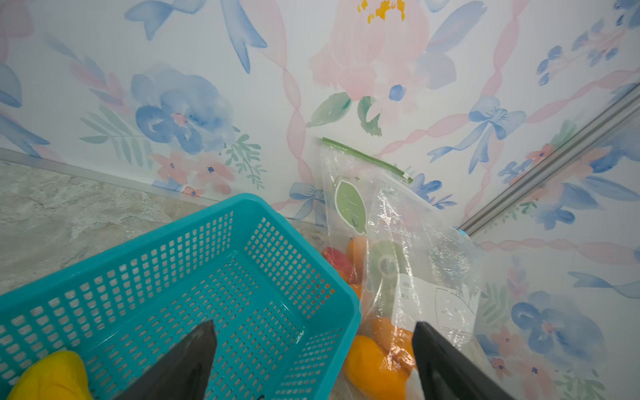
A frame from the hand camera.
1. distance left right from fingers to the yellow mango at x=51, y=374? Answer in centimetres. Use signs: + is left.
+24.1
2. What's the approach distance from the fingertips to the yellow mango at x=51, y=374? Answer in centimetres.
5.4
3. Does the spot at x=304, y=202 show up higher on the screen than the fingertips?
yes
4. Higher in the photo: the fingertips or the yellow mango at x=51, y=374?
the fingertips
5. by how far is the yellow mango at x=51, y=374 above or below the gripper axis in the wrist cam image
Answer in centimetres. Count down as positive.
+13.4
